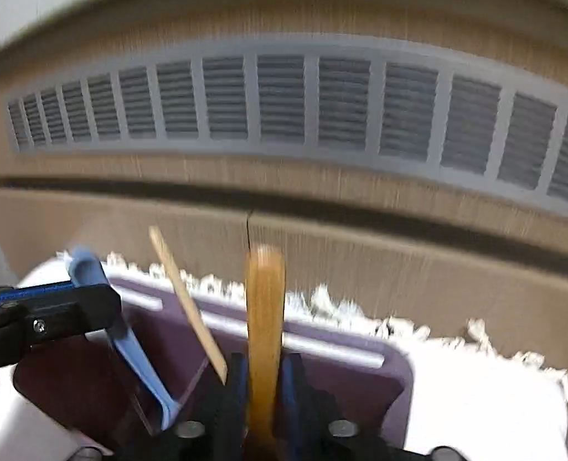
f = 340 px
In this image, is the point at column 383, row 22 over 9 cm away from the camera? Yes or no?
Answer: yes
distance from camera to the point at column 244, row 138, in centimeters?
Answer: 22.0 cm
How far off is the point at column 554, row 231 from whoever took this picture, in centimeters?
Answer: 17.6 cm
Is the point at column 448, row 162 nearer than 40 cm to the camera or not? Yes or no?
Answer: yes
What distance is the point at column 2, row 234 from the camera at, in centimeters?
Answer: 42.6 cm
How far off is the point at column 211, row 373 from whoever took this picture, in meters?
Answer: 0.151 m
